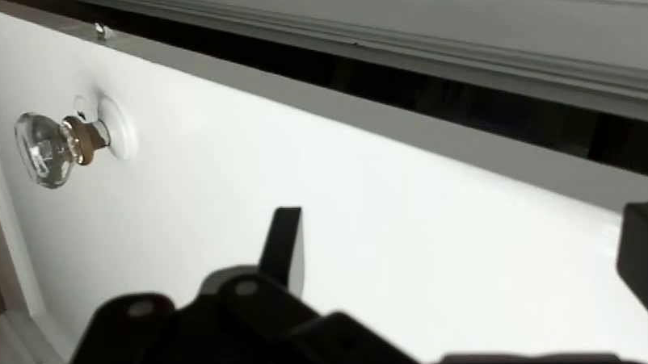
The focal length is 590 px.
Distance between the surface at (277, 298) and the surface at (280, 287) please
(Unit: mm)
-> 4 mm
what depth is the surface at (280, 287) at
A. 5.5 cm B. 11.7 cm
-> B.
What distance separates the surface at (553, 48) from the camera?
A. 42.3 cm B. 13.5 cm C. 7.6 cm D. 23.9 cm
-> A.
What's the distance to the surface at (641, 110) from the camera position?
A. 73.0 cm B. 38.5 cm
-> B.
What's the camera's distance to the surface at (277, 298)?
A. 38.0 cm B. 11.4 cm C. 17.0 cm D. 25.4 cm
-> B.
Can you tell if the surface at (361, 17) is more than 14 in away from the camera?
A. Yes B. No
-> A.
